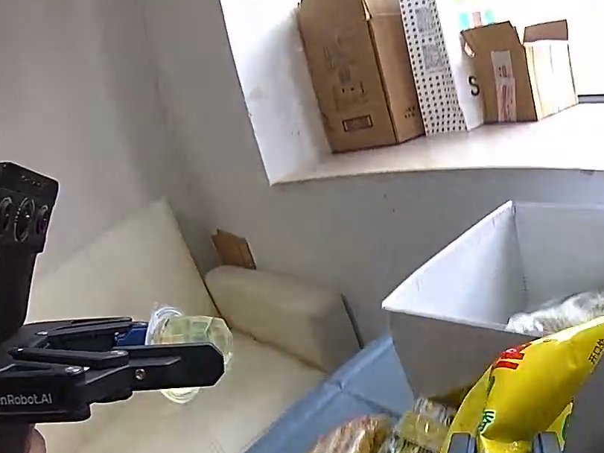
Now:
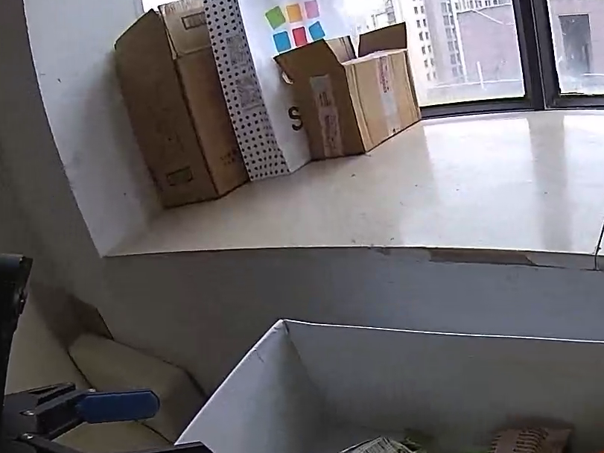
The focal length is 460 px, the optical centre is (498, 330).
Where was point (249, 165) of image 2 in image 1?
[426, 121]
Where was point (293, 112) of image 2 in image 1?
[472, 80]
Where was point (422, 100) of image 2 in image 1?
[578, 88]
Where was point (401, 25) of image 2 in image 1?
[563, 22]
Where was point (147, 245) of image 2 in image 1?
[330, 171]
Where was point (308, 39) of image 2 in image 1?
[484, 21]
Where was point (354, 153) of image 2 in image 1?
[526, 120]
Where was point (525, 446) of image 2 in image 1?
out of view
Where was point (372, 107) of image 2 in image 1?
[543, 84]
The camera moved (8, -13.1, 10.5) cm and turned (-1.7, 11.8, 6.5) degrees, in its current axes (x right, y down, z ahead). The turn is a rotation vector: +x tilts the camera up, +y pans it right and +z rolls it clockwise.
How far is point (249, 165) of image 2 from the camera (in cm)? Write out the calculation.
Same point in image 1: (426, 121)
Lens distortion: too large to triangulate
Depth by eye ≈ 71.0 cm
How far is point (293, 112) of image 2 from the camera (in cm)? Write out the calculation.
Same point in image 1: (472, 80)
Lens distortion: too large to triangulate
Depth by eye ≈ 68.4 cm
